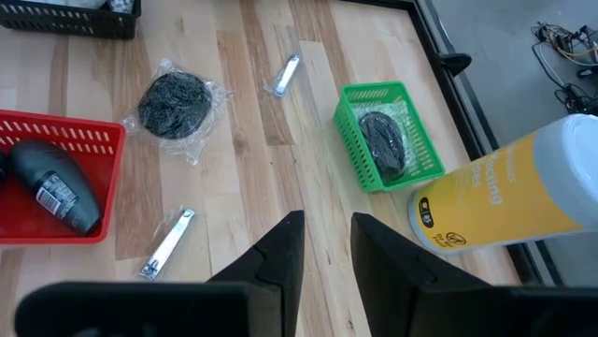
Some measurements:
### To bring the dark grey puck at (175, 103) over to the dark bottle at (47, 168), does the robot need to move it down or up in the image?
down

### Would shifting the dark bottle to the right be the way to align it with the stationary gripper? Return a boolean.
true

### To bring the dark bottle to the dark grey puck, should the robot move it toward the left or the right side of the image?
right

### Horizontally speaking, does the red tray at (92, 139) need to move left or right to be in the middle of the image?
right

### Will the fingertips go beyond the red tray at (92, 139) if the gripper is pushed forward 4 inches? Return a boolean.
false

